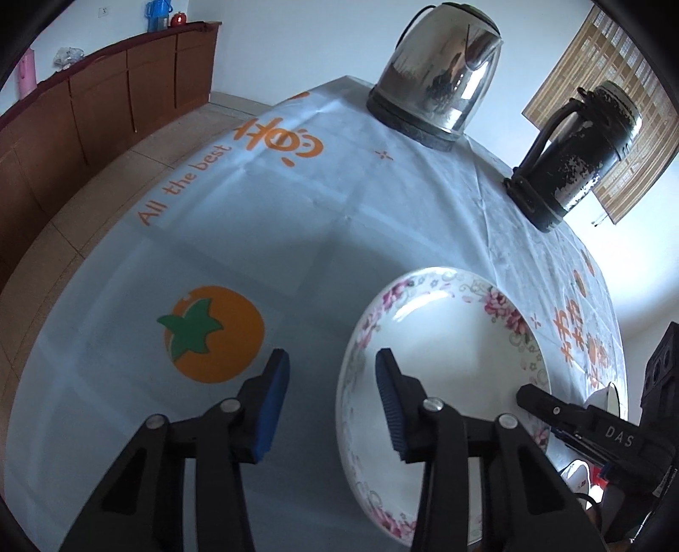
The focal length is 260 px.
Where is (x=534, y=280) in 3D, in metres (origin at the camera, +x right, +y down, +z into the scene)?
(0.252, -0.013, 0.249)

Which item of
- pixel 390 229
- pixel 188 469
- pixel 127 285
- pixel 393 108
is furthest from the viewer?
pixel 393 108

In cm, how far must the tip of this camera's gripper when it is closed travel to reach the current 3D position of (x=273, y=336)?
3.2

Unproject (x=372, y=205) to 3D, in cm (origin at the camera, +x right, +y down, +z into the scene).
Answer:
(3.4, -7.1, 20.7)

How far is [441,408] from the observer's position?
7.1 centimetres

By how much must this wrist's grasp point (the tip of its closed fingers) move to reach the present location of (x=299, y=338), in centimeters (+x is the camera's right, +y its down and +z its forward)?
(-1.7, -0.9, 0.7)

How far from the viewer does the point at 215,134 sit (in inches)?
57.03

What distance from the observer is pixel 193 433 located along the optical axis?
0.064 metres

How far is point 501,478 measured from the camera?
4.3 centimetres

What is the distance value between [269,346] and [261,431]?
2.50 inches

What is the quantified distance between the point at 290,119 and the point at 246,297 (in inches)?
8.79

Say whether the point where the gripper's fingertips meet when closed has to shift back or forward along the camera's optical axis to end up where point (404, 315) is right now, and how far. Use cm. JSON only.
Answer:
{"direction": "forward", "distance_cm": 2.0}

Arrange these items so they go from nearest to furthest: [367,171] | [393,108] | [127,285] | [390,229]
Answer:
1. [127,285]
2. [390,229]
3. [367,171]
4. [393,108]

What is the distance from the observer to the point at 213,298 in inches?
5.22

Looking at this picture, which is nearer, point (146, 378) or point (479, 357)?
point (146, 378)

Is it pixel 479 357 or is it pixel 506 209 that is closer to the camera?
pixel 479 357

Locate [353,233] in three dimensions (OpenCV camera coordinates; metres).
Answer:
(0.016, -0.042, 0.185)

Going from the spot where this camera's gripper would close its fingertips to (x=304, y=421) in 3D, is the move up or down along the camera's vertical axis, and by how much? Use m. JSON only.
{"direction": "down", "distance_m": 0.030}

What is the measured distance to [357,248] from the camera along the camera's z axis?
0.589ft

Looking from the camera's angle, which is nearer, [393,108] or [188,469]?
[188,469]

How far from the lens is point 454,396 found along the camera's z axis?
0.483 ft

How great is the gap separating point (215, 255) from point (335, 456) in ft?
0.431

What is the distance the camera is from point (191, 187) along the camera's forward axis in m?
0.161

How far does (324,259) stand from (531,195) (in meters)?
0.395

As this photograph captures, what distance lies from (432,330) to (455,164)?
0.289m

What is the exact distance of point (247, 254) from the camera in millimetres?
151

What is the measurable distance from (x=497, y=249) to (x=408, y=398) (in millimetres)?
244
